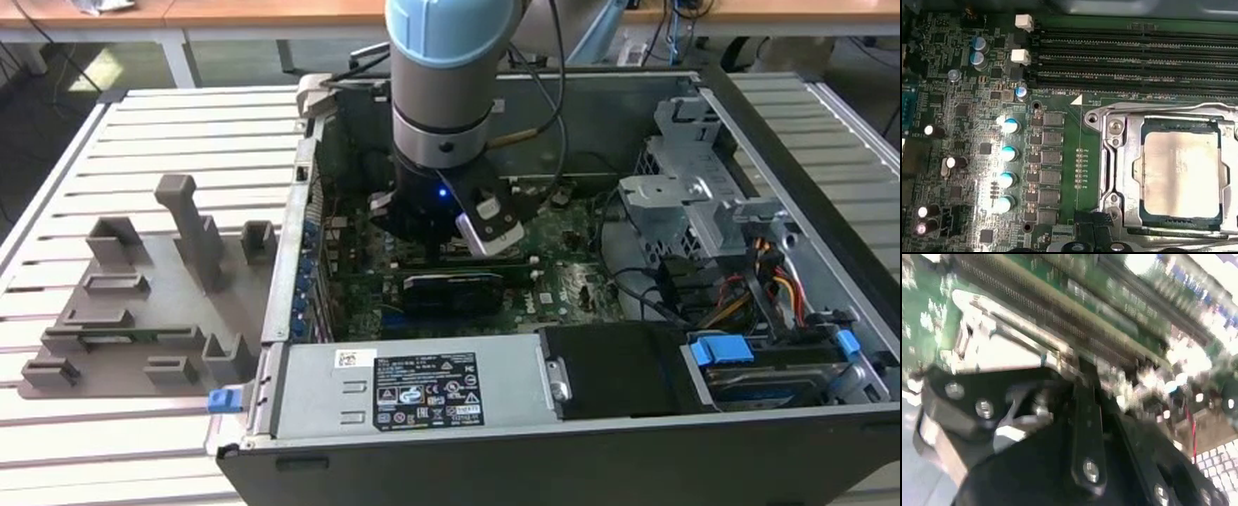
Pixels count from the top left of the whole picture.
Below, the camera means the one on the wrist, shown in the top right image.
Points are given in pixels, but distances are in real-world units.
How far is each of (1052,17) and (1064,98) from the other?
0.051 metres

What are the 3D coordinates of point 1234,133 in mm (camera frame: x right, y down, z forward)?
(90, 4, 173)

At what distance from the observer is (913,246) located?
172 mm

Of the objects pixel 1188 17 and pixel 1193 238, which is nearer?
pixel 1193 238

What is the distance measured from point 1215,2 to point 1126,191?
11.5 centimetres

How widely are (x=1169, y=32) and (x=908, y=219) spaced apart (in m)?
0.181

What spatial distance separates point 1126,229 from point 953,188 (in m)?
0.097

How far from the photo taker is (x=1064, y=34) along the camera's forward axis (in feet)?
0.611

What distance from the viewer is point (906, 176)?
0.167 m

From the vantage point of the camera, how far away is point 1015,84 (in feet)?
0.589

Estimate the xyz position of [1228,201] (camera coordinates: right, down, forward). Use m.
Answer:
(0.083, 0.039, 0.166)

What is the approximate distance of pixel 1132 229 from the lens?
0.557 feet

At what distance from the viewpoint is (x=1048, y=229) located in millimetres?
174

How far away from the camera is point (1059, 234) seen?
0.173 m

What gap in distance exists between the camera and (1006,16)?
19.2 centimetres
